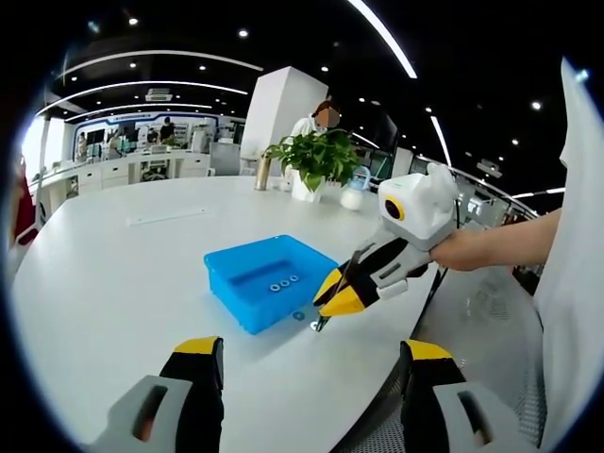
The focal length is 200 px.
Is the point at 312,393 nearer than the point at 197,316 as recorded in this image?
Yes

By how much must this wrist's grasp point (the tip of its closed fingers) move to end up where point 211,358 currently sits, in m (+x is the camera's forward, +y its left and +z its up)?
(-0.040, 0.054, 0.004)

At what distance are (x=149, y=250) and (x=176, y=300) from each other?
163mm

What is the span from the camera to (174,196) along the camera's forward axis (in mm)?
585

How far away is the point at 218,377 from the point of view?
0.07m

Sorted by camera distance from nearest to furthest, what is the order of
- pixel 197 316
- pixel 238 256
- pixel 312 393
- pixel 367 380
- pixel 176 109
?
1. pixel 312 393
2. pixel 367 380
3. pixel 197 316
4. pixel 238 256
5. pixel 176 109

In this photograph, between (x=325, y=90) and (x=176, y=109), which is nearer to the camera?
(x=325, y=90)

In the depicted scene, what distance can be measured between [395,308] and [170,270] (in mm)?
398

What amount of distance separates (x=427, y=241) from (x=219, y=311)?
26.2 cm

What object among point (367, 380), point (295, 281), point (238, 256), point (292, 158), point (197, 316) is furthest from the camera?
point (292, 158)

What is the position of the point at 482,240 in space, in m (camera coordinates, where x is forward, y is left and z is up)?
(0.180, -0.206, 0.006)

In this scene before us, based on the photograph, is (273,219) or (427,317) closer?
(427,317)

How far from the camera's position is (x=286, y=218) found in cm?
60.9

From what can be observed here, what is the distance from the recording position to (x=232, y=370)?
0.545 feet

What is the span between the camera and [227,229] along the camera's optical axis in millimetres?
449

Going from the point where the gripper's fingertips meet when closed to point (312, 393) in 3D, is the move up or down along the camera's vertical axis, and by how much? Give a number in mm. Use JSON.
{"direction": "down", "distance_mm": 94}

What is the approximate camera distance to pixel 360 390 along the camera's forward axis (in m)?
0.17

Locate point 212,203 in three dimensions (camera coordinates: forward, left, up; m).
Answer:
(0.593, 0.342, 0.141)

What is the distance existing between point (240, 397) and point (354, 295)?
6.26 inches

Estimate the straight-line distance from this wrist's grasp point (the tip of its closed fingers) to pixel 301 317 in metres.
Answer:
0.15

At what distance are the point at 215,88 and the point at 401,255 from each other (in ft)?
18.29

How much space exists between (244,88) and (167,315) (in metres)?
5.23

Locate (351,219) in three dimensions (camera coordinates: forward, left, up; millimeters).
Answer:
(766, -144, 101)

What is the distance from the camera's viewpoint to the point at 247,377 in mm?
163

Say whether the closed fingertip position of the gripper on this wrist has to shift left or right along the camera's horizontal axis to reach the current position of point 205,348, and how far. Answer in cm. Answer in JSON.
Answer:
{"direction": "left", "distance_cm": 6.1}

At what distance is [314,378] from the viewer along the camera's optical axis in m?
0.18

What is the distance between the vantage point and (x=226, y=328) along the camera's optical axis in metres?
0.21
